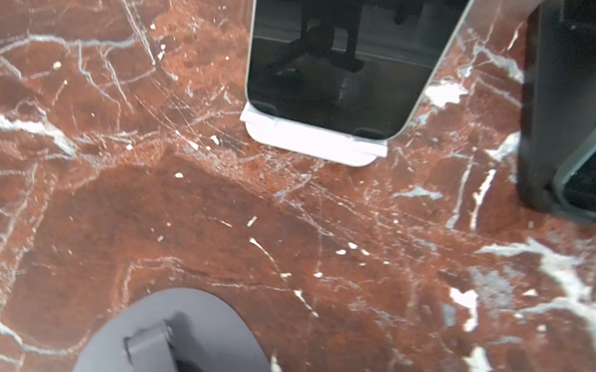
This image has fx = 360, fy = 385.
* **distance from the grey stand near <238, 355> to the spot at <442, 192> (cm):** 11.9
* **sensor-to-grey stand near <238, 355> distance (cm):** 14.4
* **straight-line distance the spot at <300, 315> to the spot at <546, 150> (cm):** 13.4
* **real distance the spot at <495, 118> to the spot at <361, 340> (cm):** 12.9
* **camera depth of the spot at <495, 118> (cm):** 21.3
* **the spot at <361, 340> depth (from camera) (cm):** 15.6
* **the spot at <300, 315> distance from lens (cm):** 15.6
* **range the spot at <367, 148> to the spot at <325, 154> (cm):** 1.9
